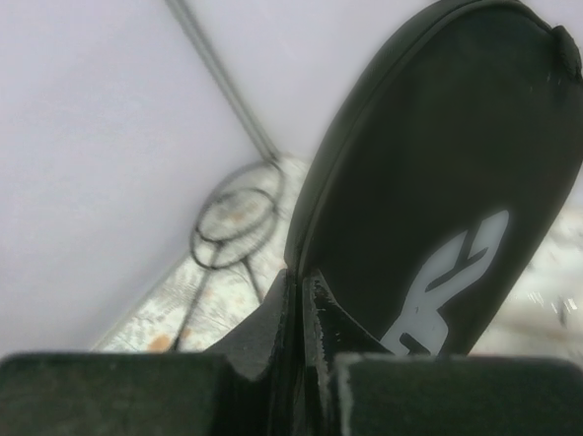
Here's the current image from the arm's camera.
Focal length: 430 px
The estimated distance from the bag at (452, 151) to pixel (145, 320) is 75.2 cm.
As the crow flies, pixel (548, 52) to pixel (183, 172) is 83.3 cm.
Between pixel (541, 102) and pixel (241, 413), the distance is 18.4 cm.
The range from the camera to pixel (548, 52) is 16.9 cm.
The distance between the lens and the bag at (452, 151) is 16.0 cm.
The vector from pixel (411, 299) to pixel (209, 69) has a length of 84.2 cm.
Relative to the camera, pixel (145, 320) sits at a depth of 79.9 cm.
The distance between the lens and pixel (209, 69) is 91.2 cm.
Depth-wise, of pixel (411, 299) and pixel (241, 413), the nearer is pixel (241, 413).
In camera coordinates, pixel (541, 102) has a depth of 17.4 cm.
